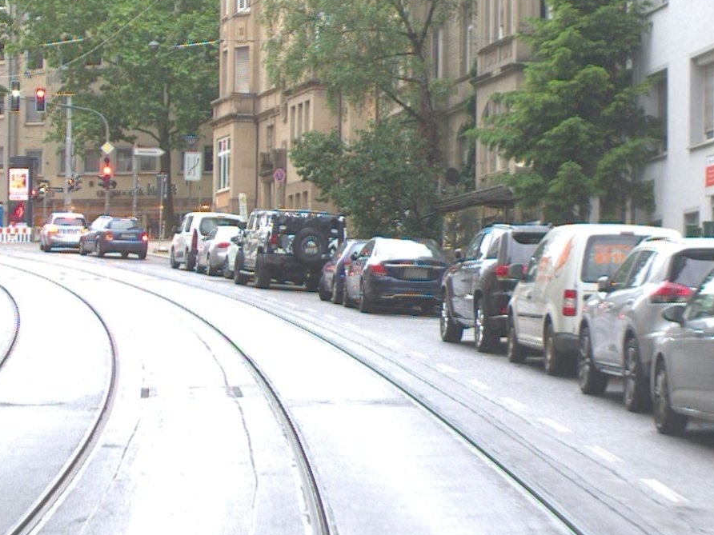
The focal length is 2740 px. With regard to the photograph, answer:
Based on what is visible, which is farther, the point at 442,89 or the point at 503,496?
the point at 442,89

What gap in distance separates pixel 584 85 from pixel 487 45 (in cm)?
2064

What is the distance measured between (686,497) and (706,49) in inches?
1565

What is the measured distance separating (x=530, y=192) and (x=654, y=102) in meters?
8.37

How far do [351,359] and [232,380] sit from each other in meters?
3.96

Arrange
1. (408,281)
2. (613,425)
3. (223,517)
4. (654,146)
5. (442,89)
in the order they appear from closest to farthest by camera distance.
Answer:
(223,517) < (613,425) < (408,281) < (654,146) < (442,89)

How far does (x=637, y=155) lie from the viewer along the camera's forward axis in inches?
2294

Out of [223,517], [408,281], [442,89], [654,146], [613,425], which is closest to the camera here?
[223,517]

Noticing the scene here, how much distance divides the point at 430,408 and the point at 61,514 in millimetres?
9748

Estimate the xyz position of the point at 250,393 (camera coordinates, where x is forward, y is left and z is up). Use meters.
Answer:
(28.18, 1.10, -1.29)

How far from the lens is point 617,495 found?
18.1 meters

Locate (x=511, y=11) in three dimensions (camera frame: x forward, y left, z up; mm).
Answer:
(72311, -4059, 6682)

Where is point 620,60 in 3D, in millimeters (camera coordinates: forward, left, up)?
(59925, -5728, 4474)

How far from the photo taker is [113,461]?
66.1 ft

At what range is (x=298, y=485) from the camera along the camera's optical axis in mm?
17980

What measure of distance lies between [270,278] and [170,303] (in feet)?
57.3

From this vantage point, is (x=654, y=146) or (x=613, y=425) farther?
(x=654, y=146)

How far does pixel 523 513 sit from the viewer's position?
16.4 meters

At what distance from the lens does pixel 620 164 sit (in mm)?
59203

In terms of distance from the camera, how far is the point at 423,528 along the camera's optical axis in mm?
15729

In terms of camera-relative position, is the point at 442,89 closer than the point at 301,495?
No

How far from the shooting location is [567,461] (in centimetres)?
2029

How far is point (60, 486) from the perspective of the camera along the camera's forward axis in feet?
59.0
